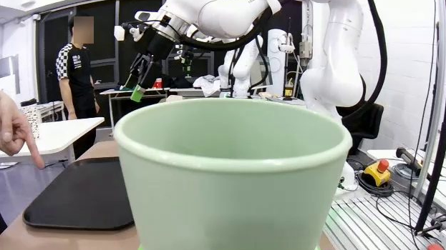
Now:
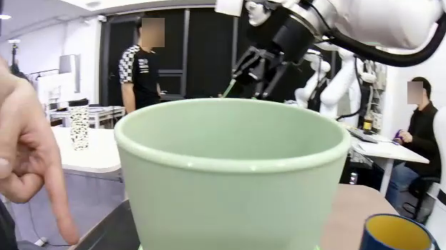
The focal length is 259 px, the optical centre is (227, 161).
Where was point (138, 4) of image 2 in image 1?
[70, 0]
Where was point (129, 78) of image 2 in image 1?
[65, 75]
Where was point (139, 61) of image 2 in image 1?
[73, 57]
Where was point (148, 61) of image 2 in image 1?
[80, 56]
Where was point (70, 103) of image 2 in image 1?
[22, 104]
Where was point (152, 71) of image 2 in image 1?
[84, 65]
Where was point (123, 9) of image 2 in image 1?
[56, 6]
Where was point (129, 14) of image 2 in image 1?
[62, 10]
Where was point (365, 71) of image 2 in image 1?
[285, 43]
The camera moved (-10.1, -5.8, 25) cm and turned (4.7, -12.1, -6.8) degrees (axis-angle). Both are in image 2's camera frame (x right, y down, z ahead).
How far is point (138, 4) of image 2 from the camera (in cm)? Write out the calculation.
Match in image 1: (70, 0)
Lens distortion: too large to triangulate
Estimated depth: about 381.1 cm
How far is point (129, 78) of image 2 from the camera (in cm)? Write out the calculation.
Match in image 1: (65, 75)
Lens distortion: too large to triangulate
Estimated depth: about 170.5 cm
